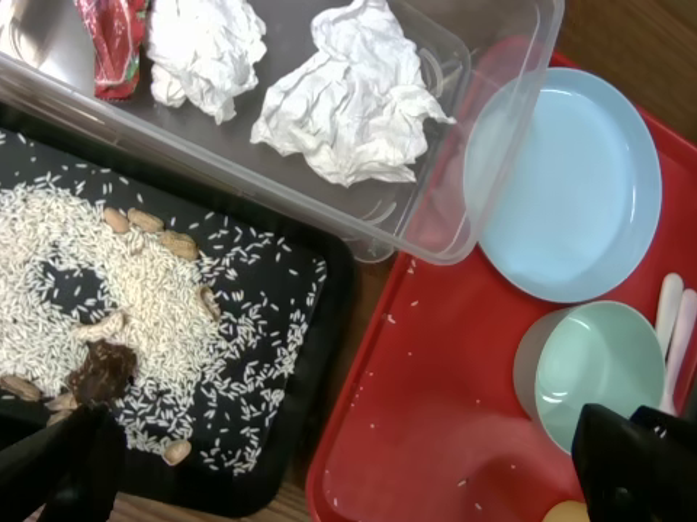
> Suppose a robot drags the pale blue plate at column 569, row 232 a little to the right. Relative to the image, is that away from the centre or toward the centre?
away from the centre
> Gripper shoves the red snack wrapper at column 111, row 38 sideways, camera view: which way does it go, left or right?
left
